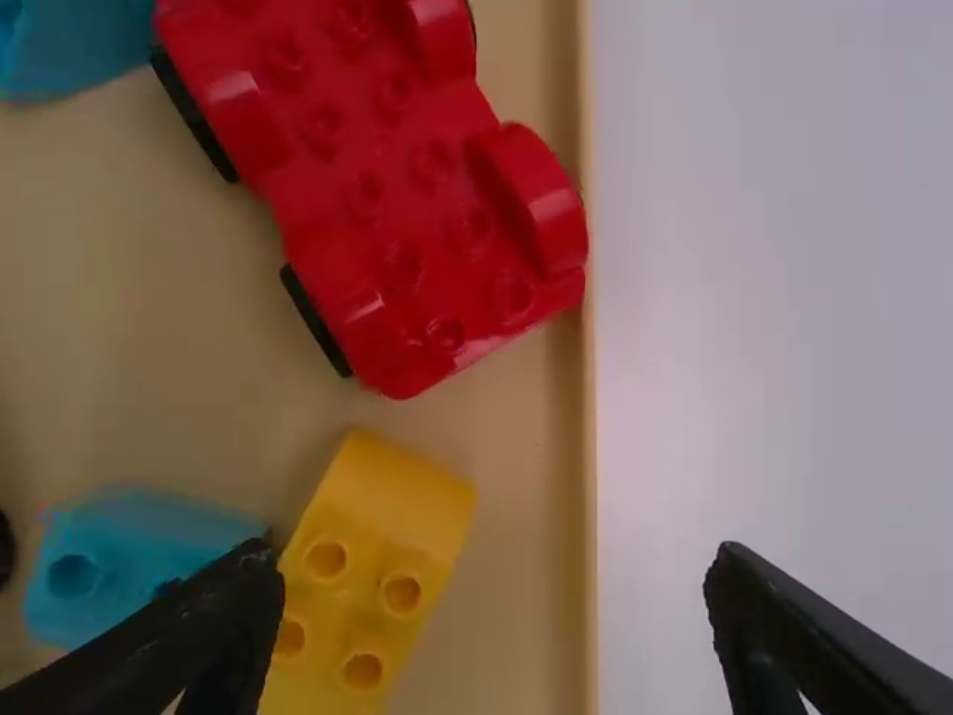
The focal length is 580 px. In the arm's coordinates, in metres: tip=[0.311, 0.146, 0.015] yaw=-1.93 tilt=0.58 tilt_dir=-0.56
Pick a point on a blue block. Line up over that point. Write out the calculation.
Blue block: pixel (127, 563)
Where the gripper would land: (475, 541)
Offset right in the picture ≈ -0.065 m
Offset up in the picture ≈ 0.000 m
Picture right, in the arm's axes = (cos(yaw), sin(yaw)) = (cos(-1.93), sin(-1.93)) = (-0.352, -0.936)
Picture up, in the arm's axes = (-sin(yaw), cos(yaw)) = (0.936, -0.352)
Move = offset right × picture right + offset up × picture up = -0.065 × (-0.352, -0.936) + 0.000 × (0.936, -0.352) = (0.023, 0.061) m
New position = tip + move = (0.311, 0.146) + (0.023, 0.061) = (0.334, 0.207) m
Distance to move = √(0.023² + 0.061²) = 0.065 m
Already lined up (within 0.02 m)? 0.065 ≥ 0.02, so no
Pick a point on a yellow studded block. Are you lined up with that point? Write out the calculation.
Yellow studded block: pixel (365, 581)
Where the gripper would land: (475, 541)
Offset right in the picture ≈ -0.022 m
Offset up in the picture ≈ -0.006 m
Picture right, in the arm's axes = (cos(yaw), sin(yaw)) = (cos(-1.93), sin(-1.93)) = (-0.352, -0.936)
Picture up, in the arm's axes = (-sin(yaw), cos(yaw)) = (0.936, -0.352)
Move = offset right × picture right + offset up × picture up = -0.022 × (-0.352, -0.936) + (-0.006) × (0.936, -0.352) = (0.002, 0.023) m
New position = tip + move = (0.311, 0.146) + (0.002, 0.023) = (0.313, 0.169) m
Distance to move = √(0.002² + 0.023²) = 0.023 m
Lined up (within 0.02 m)? 0.023 ≥ 0.02, so no
